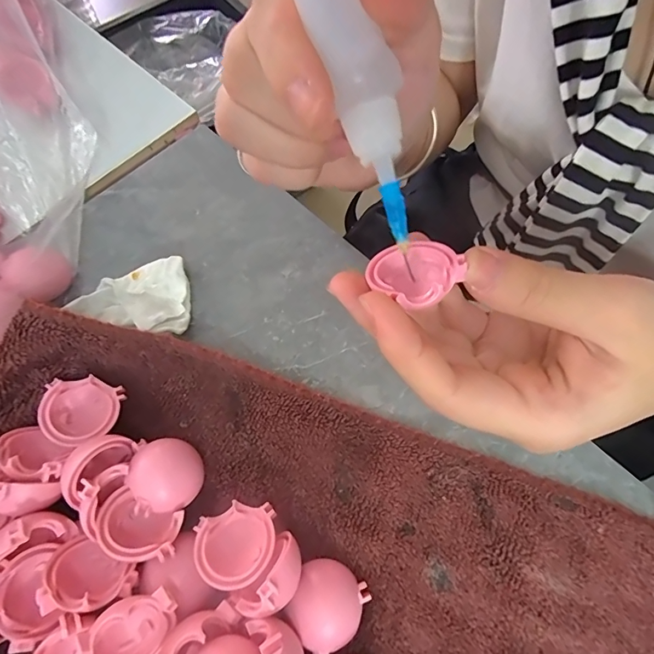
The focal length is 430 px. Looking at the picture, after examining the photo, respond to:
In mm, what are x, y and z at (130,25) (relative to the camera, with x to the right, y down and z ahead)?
(-442, -678, 958)

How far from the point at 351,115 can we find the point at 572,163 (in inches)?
5.56

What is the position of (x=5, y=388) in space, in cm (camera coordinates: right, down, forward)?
(-13.8, 2.6, 18.3)

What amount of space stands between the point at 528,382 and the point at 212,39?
1.124 m

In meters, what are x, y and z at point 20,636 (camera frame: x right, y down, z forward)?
(-0.105, 0.106, 0.145)

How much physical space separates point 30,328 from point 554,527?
0.226 m

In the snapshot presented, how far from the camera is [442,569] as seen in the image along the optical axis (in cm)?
16.6

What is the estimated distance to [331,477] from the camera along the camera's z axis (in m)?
0.177

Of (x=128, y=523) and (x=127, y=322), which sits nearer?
(x=128, y=523)

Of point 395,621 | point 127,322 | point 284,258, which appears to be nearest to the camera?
point 395,621

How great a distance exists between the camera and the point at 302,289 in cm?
21.7

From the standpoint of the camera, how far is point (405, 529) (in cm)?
17.1

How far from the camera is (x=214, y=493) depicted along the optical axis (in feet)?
0.580

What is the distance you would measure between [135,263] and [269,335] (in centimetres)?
8.3

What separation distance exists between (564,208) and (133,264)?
22.6 cm

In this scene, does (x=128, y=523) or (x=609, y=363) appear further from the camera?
(x=128, y=523)

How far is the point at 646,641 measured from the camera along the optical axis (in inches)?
6.13

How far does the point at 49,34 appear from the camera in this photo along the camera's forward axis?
0.274 meters

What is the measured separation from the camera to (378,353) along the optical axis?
0.203m

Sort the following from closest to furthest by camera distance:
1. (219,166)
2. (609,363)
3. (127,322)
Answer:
(609,363) < (127,322) < (219,166)

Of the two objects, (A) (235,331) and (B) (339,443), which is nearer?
(B) (339,443)

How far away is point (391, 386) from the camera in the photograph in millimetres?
197

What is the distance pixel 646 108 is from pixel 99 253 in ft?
0.889
